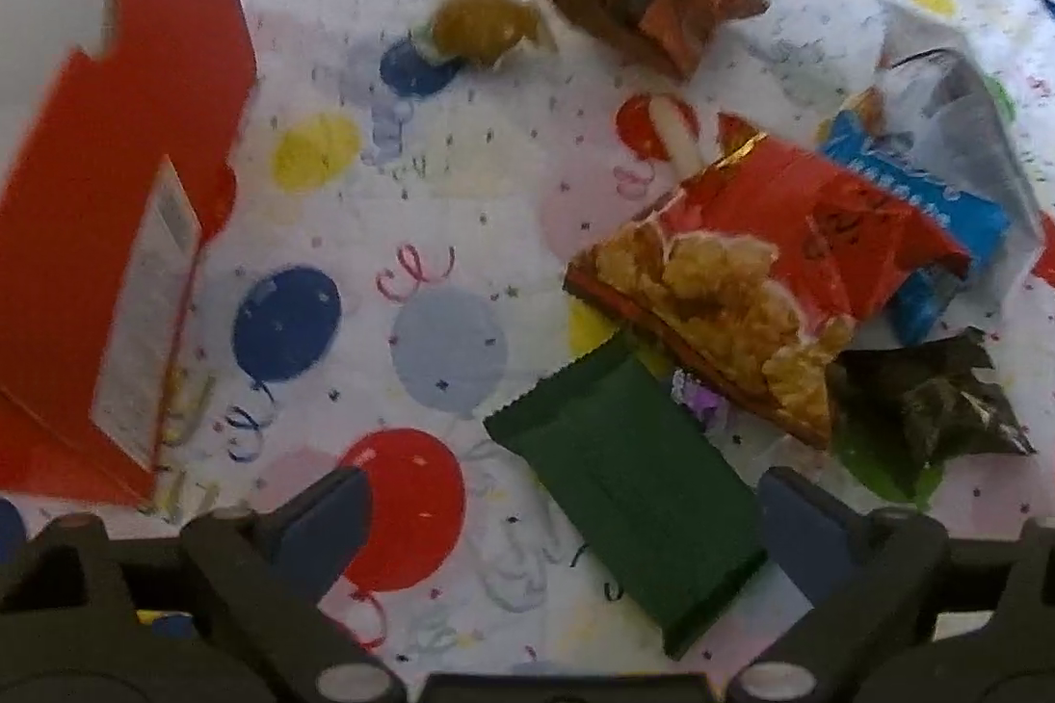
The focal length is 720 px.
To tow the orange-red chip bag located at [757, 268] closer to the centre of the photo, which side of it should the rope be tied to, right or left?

left

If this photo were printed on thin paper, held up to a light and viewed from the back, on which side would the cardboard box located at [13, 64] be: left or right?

right

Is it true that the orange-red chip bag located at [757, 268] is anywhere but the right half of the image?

no

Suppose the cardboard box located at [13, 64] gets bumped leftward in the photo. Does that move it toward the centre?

no

